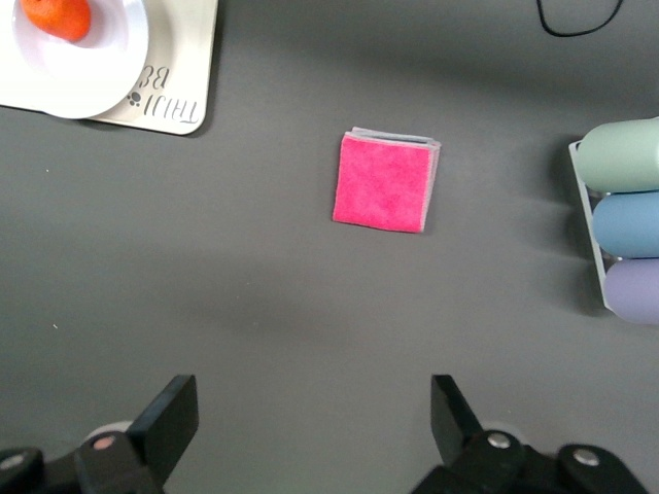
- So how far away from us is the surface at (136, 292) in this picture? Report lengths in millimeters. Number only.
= 598
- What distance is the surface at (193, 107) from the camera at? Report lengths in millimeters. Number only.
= 543
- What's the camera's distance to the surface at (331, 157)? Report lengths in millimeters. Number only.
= 534
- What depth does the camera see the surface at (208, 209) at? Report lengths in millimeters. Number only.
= 565
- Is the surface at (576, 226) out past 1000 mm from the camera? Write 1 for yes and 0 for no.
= 0
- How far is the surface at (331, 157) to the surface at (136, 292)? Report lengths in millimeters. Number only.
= 355
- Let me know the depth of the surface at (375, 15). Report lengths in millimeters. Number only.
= 501
